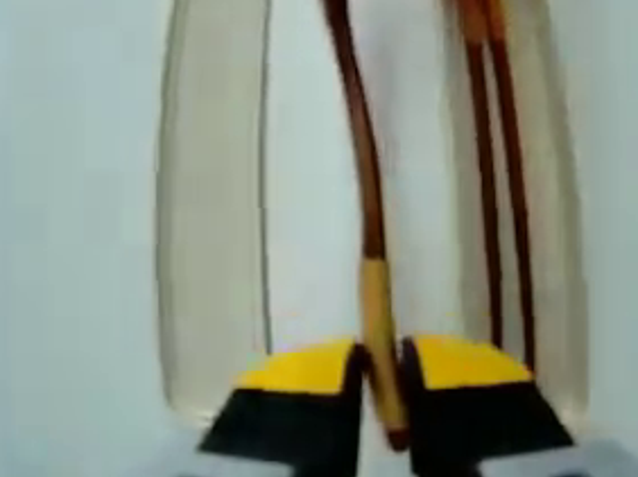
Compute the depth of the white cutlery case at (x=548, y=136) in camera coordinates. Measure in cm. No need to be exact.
19

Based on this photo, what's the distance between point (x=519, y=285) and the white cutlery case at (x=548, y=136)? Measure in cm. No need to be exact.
7

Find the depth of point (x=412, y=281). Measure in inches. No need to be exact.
8

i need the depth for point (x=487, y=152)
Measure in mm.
191

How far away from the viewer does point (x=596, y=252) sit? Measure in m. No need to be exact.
0.18

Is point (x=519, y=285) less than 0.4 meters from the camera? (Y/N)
Y

